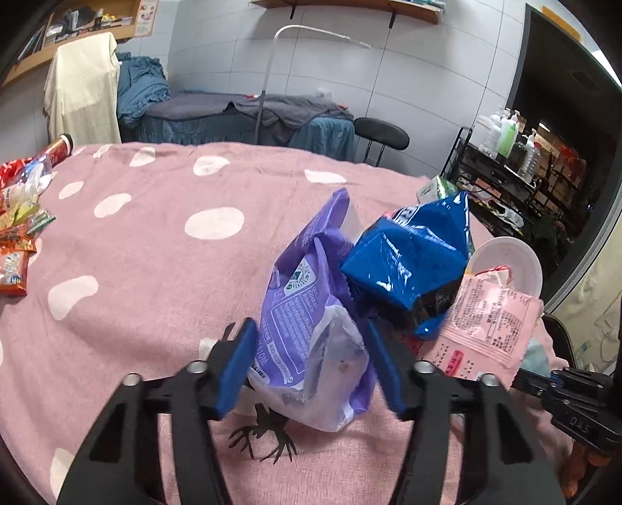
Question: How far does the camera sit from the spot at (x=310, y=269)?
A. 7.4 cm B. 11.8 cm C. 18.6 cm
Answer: B.

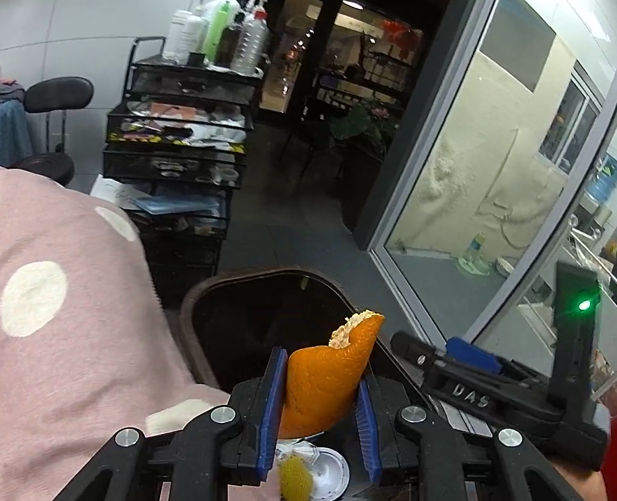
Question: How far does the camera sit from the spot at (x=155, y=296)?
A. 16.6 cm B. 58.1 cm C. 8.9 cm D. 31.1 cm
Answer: D.

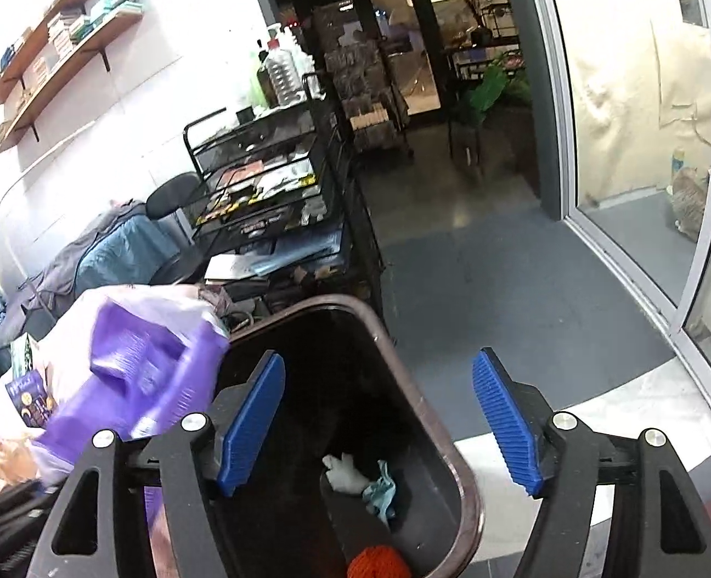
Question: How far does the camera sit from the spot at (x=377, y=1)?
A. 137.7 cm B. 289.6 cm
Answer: B.

